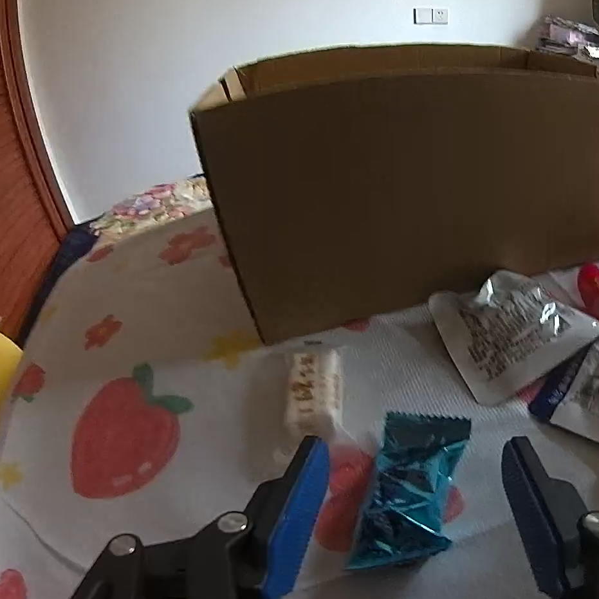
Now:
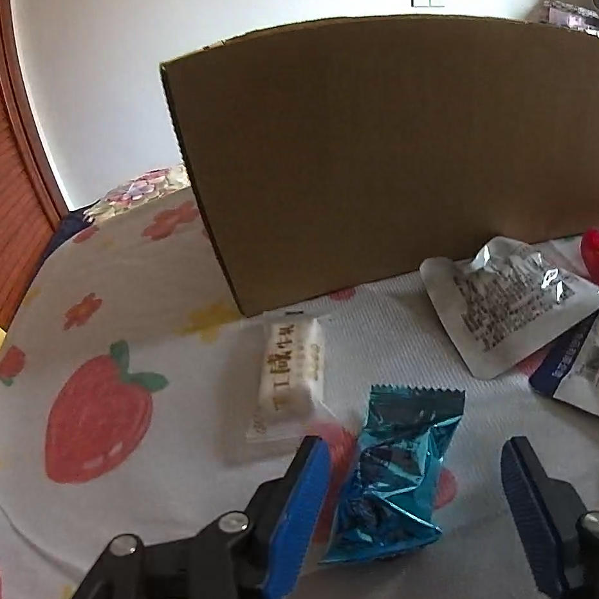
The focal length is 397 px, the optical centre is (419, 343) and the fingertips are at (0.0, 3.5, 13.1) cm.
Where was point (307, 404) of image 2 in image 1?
[329, 429]
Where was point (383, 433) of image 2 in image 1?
[398, 455]
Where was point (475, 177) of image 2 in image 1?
[479, 216]
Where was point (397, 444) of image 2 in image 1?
[411, 465]
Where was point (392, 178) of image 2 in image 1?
[403, 219]
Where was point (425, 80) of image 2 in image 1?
[436, 129]
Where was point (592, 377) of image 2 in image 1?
[585, 403]
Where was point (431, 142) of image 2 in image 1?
[440, 185]
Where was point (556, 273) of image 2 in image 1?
[554, 307]
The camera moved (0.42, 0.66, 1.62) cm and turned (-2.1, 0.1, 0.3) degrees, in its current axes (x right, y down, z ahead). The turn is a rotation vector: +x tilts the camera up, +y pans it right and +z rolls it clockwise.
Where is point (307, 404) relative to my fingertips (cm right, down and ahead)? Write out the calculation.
In image 1: (329, 429)
Lens distortion: small
Corrected for the turn = (329, 429) rotated by (2.1, -0.1, -0.3) degrees = (329, 414)
Disparity in x = 329 - 307 = 22 px
Pixels from centre = 329 - 419 = -90 px
Depth = (focal length × move right - pixels from centre × move ahead) / disparity = (397 × 0.42 - (-90) × 1.62) / 22 = (166.74 - (-145.8)) / 22 = 312.54 / 22 = 14.2 cm
Right of the camera ≈ -4.2 cm
Down from the camera ≈ 2.3 cm
Offset = (right, down, depth) - fingertips = (-4.2, 2.3, 14.2) - (0.0, 3.5, 13.1) = (-4.2, -1.2, 1.1) cm
Is that point where the fingertips would close? maybe
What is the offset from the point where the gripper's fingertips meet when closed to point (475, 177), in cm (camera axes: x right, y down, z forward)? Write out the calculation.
In image 1: (479, 216)
Lens distortion: too large to triangulate
Estimated depth ≈ 16.6 cm
Right of the camera ≈ 2.5 cm
Down from the camera ≈ -7.4 cm
Offset = (right, down, depth) - fingertips = (2.5, -7.4, 16.6) - (0.0, 3.5, 13.1) = (2.5, -10.9, 3.5) cm
Is that point where the fingertips would close? no
